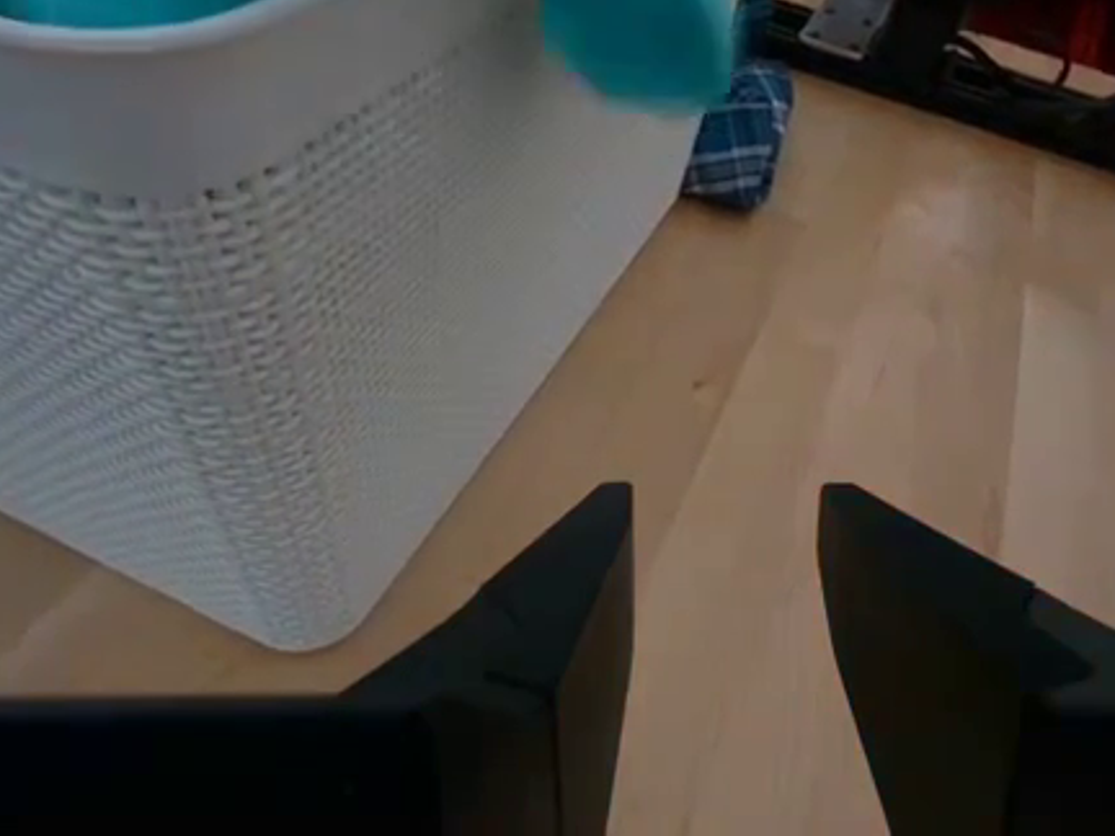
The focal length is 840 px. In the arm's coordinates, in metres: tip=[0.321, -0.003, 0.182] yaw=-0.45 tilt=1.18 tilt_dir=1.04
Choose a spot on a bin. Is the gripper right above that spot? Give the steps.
Bin: pixel (292, 372)
Where the gripper would land: below the image
Offset right in the image ≈ -0.081 m
Offset up in the image ≈ 0.066 m
Image right, in the arm's axes = (cos(yaw), sin(yaw)) = (cos(-0.45), sin(-0.45)) = (0.900, -0.435)
Image up, in the arm's axes = (-sin(yaw), cos(yaw)) = (0.435, 0.900)
Move = offset right * image right + offset up * image up = -0.081 * (0.900, -0.435) + 0.066 * (0.435, 0.900) = (-0.044, 0.095) m
Target = tip + move = (0.321, -0.003) + (-0.044, 0.095) = (0.277, 0.092) m
Distance to move = sqrt((-0.044)^2 + 0.095^2) = 0.105 m
Lined up (within 0.02 m)? 0.105 >= 0.02, so no
